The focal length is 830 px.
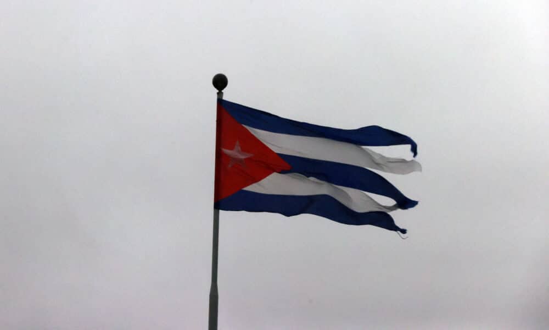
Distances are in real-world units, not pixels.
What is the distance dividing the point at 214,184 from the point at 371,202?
4.55 meters

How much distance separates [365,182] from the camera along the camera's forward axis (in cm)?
2334

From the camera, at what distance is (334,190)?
76.8 feet

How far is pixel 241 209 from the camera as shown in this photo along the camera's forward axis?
876 inches

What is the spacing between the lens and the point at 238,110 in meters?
22.5

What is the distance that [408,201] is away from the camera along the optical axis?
74.8ft

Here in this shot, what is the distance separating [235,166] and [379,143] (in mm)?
4147

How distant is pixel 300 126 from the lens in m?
23.2

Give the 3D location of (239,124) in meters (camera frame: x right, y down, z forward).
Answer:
(-0.95, -1.10, 22.55)

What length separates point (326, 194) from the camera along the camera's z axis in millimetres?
23297

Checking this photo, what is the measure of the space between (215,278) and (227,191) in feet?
7.80

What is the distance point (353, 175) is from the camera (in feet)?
76.7

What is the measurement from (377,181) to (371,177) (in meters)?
0.19

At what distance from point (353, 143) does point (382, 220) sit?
2326mm

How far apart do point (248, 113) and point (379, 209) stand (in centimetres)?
458

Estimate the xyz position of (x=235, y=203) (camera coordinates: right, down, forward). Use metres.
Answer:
(-1.04, 1.03, 22.22)

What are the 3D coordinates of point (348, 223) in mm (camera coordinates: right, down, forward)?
(2097, 1648, 23266)

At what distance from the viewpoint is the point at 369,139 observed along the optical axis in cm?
2327
